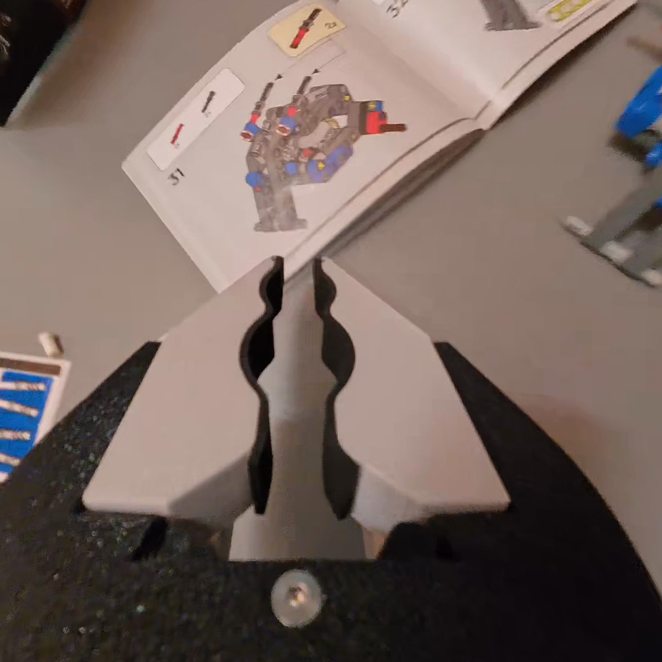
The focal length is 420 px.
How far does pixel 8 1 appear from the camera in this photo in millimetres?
178

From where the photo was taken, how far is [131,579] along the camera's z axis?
0.052 metres

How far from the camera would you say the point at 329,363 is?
112 millimetres

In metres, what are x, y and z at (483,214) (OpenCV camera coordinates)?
(0.064, -0.051, 0.184)

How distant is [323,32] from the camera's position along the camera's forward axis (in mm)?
190

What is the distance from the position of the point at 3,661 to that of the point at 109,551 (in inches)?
0.58

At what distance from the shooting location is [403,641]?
4.9 cm

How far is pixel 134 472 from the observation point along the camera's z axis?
68 millimetres

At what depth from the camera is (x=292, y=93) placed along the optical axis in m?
0.180

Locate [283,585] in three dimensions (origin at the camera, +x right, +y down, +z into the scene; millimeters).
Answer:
(-6, 31, 53)

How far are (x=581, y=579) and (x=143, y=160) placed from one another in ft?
0.700

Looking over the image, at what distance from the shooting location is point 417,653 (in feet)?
0.159

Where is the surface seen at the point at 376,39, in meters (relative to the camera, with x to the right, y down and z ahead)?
(0.020, -0.138, 0.193)

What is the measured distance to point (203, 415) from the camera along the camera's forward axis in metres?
0.078
